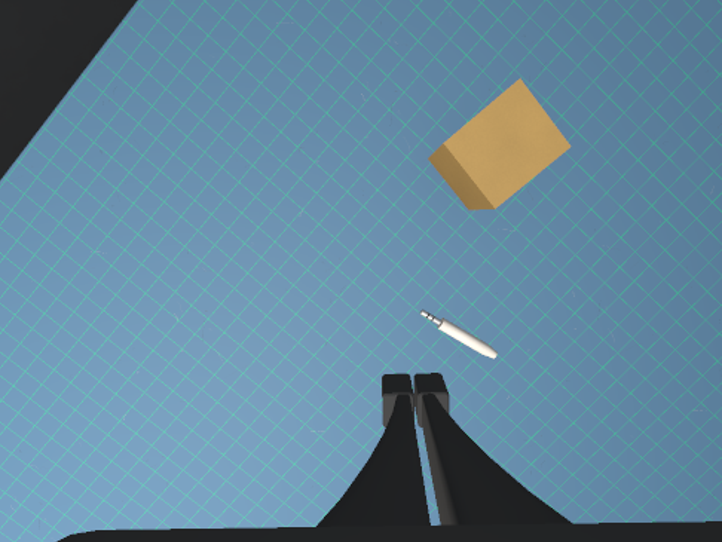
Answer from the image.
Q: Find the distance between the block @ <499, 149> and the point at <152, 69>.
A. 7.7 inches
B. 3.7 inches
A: A.
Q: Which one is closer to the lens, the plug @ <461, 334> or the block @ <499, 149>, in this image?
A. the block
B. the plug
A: A.
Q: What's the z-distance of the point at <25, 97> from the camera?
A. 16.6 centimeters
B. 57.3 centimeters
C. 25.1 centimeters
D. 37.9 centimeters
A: B.
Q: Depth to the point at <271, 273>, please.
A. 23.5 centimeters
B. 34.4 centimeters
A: A.
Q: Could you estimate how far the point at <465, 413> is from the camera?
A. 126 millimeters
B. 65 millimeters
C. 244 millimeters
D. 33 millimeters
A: C.
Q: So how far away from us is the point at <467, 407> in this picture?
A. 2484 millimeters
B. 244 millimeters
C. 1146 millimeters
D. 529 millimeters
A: B.
